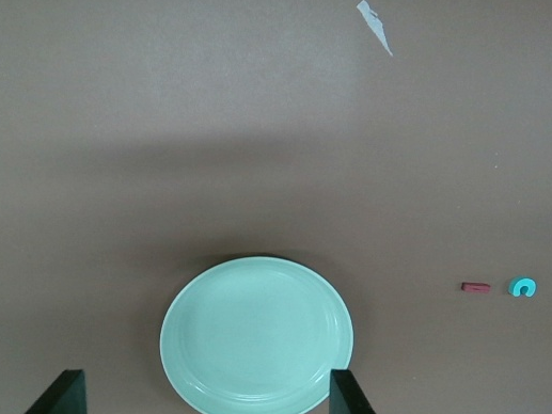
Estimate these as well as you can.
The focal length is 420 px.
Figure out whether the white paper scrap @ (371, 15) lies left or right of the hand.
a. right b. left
a
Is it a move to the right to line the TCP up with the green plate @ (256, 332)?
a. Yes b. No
a
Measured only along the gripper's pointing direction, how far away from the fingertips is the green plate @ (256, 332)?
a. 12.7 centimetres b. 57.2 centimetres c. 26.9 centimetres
c
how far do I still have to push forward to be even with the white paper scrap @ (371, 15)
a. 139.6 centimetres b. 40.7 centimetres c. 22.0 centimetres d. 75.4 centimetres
c
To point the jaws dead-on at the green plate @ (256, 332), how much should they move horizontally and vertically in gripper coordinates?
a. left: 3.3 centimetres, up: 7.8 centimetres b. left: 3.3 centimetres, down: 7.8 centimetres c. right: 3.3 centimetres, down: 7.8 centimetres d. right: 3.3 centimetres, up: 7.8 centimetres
c
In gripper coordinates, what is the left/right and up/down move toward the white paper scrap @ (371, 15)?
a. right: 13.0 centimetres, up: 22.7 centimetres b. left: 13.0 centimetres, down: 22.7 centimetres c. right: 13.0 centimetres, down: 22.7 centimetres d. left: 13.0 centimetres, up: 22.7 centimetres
a
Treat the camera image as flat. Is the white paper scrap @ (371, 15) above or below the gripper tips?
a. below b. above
b
